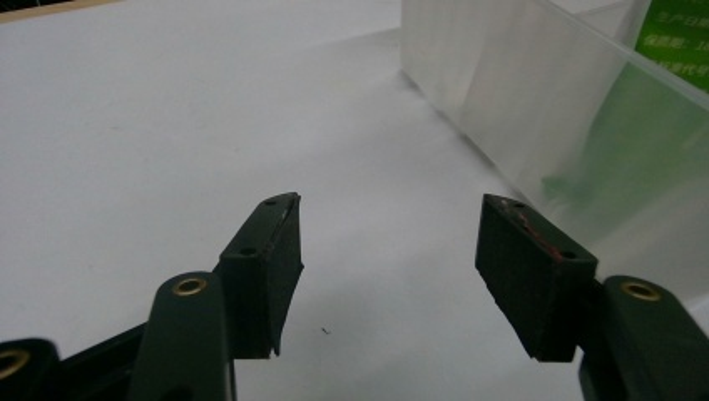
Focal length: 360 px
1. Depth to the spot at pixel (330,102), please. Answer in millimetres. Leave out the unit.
235
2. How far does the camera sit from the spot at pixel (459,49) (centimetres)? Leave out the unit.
19
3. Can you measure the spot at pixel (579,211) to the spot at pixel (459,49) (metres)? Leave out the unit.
0.10
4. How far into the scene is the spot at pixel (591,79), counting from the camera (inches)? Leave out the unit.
5
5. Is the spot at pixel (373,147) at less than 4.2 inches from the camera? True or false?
false
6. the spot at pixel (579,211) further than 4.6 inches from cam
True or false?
true
